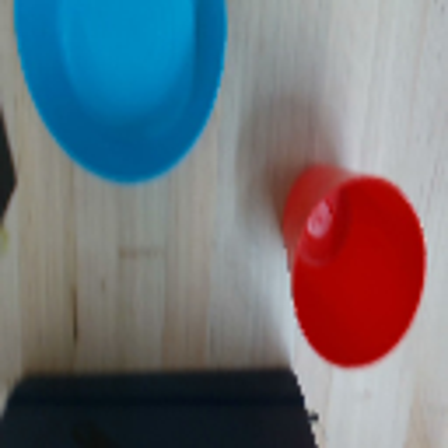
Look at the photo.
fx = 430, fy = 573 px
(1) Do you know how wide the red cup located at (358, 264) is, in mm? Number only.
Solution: 78
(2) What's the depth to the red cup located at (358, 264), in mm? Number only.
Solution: 272
